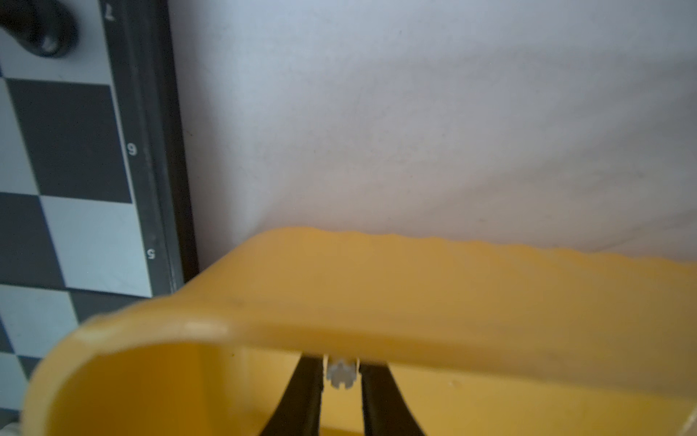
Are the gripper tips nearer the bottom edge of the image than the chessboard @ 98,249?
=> yes
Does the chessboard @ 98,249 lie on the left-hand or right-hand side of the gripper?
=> left
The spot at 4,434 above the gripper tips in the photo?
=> no
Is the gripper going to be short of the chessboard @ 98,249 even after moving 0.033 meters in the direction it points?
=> no
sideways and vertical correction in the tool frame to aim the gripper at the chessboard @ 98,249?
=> 0.089 meters left, 0.033 meters up
